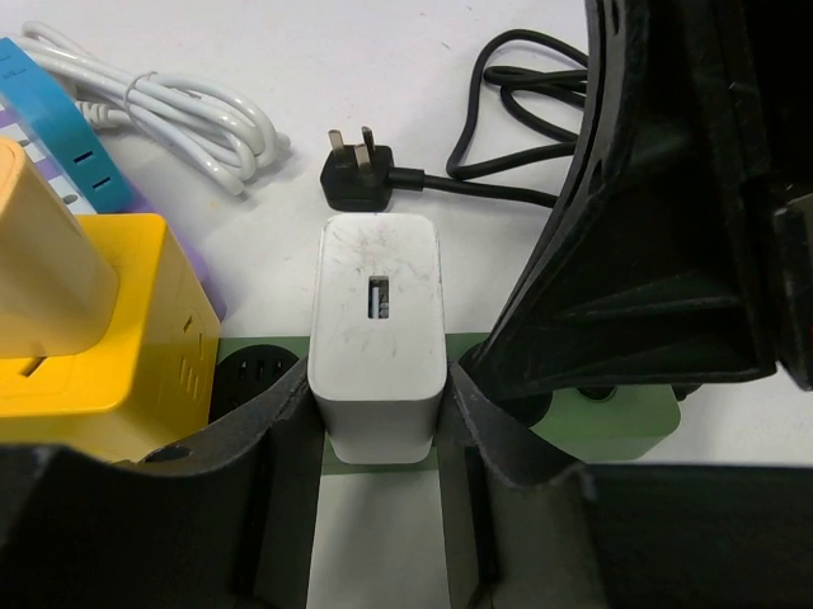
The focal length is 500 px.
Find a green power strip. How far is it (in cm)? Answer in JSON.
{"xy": [619, 428], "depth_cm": 17.9}
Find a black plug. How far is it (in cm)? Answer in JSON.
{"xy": [353, 178], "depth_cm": 25.3}
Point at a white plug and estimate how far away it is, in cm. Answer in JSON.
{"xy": [376, 364], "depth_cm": 11.2}
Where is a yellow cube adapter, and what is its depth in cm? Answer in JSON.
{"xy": [120, 399], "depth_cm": 11.1}
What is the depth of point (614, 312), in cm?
13.1
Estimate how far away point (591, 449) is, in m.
0.18
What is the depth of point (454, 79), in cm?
34.0
